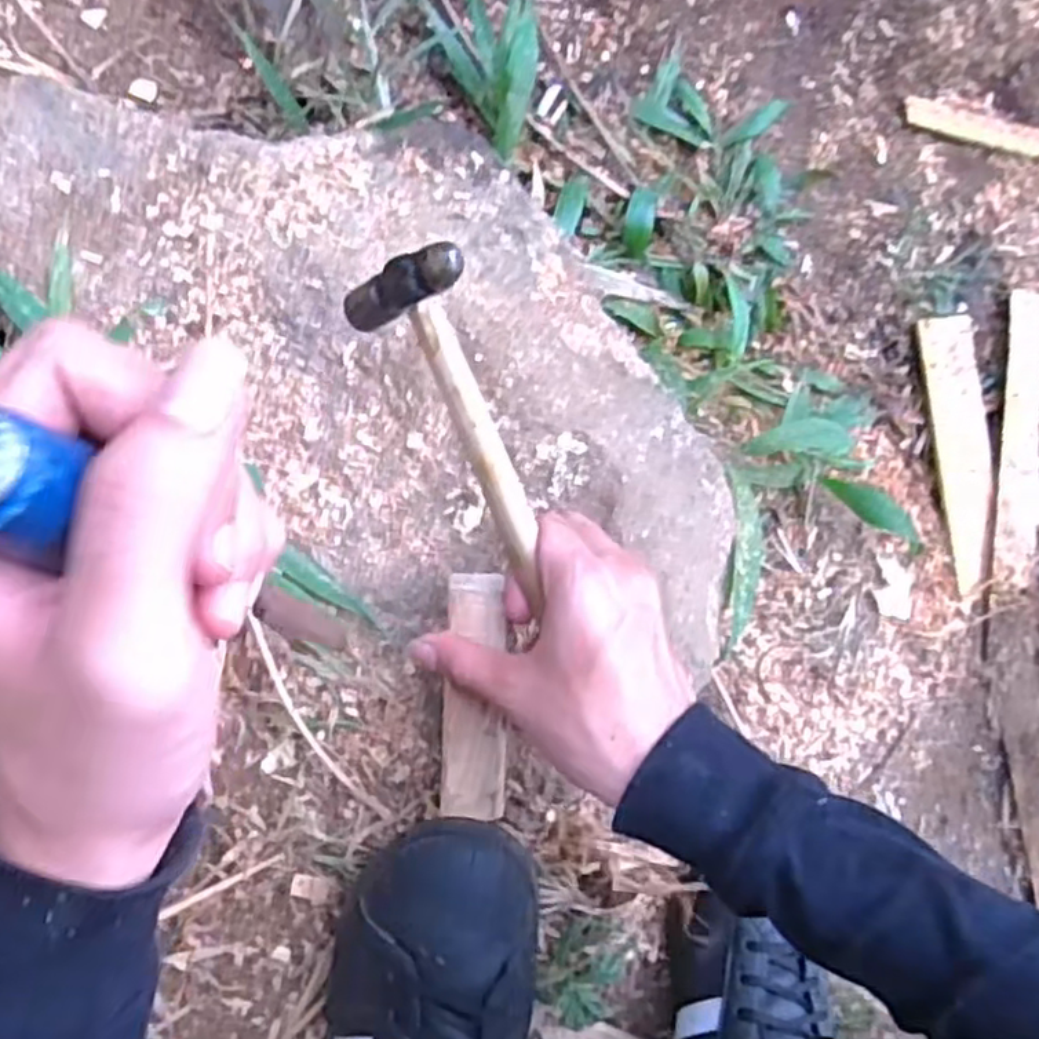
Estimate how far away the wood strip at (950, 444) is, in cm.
72.3
